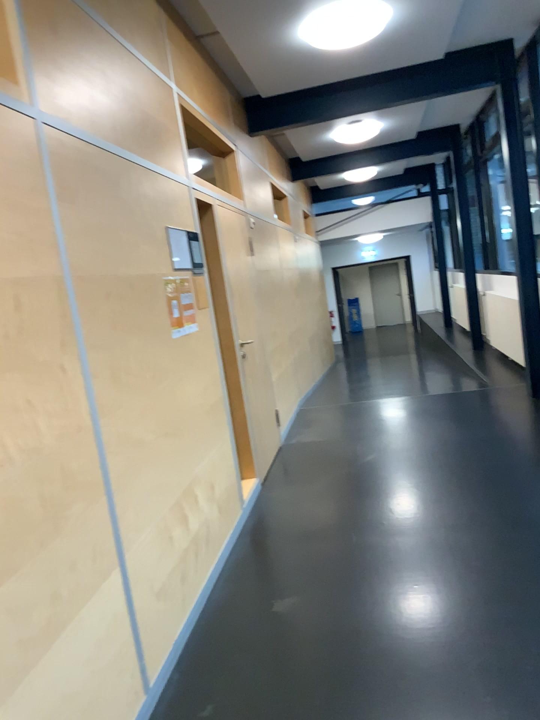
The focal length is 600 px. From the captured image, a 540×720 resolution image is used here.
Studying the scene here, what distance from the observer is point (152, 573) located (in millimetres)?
2342

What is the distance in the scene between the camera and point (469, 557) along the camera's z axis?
2.80 metres

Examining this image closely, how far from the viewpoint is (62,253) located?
1950 millimetres

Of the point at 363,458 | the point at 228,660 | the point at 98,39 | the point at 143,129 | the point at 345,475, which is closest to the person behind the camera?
the point at 228,660

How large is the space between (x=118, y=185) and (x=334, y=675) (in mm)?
2088

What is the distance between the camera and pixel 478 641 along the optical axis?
7.19ft

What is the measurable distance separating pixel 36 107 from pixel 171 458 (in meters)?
1.53

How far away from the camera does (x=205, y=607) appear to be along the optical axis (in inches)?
107

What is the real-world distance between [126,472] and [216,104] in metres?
3.35

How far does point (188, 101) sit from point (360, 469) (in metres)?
2.75

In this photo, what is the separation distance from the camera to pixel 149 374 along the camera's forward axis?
260 centimetres

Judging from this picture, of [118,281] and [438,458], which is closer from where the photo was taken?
[118,281]

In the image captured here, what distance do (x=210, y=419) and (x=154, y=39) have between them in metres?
2.13

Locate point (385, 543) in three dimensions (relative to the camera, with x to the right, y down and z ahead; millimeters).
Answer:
(600, 981, 3078)

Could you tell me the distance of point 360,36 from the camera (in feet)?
13.7

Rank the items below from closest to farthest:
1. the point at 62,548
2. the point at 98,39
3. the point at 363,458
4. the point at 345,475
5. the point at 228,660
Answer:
the point at 62,548 < the point at 228,660 < the point at 98,39 < the point at 345,475 < the point at 363,458

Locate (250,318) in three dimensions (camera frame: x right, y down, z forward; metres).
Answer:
(-0.15, -0.28, 4.84)

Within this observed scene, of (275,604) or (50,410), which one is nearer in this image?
(50,410)

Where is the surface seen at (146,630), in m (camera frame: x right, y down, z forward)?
(-0.46, 1.03, 2.23)

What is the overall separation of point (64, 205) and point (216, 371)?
74.0 inches

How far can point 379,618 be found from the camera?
7.95 ft

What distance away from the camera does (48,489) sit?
171 centimetres

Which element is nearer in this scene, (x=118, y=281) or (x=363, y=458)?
(x=118, y=281)
